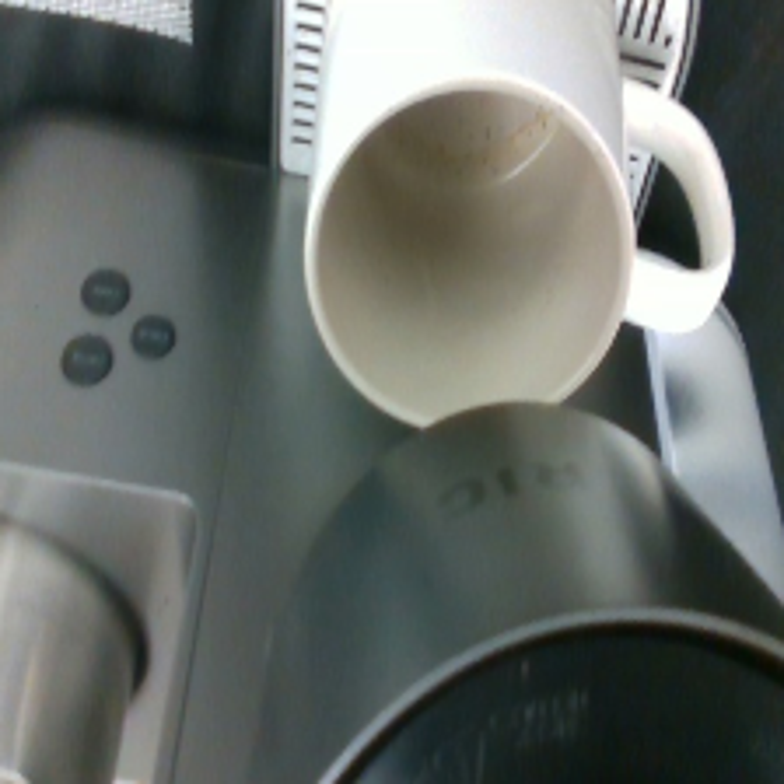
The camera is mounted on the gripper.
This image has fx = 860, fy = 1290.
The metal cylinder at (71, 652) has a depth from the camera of 28.3 cm.
